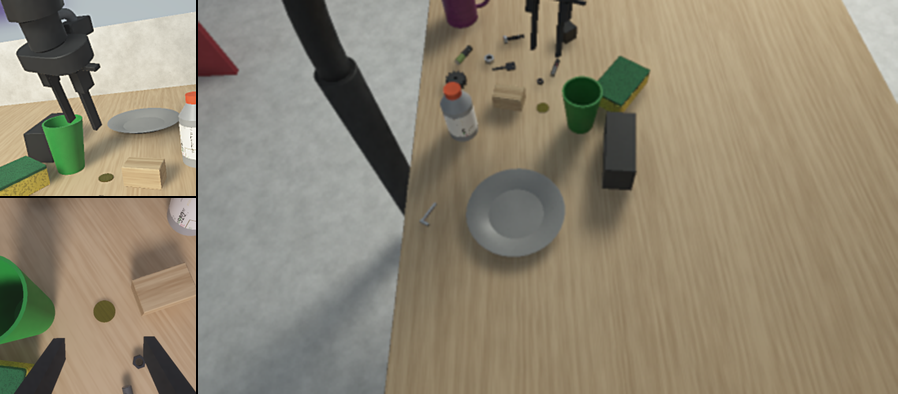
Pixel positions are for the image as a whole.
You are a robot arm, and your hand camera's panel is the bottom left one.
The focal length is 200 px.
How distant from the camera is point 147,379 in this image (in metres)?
0.212

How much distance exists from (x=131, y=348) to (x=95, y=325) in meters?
0.048

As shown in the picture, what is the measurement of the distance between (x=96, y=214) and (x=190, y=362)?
212mm

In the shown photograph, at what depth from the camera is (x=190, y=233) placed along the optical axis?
9.21 inches

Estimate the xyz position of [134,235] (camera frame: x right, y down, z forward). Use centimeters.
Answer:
(4.6, -7.5, 24.8)

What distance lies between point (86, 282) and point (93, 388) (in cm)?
11.9

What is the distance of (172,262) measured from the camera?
235mm

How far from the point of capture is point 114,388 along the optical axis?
0.215 m

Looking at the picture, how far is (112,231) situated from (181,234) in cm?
8.6

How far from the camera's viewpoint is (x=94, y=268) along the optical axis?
24.6cm

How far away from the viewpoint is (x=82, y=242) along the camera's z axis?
0.837 feet

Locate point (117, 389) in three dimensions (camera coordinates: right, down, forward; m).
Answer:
(0.021, 0.101, 0.214)

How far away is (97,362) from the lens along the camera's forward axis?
0.223 metres

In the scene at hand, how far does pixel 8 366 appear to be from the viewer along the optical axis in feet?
0.663
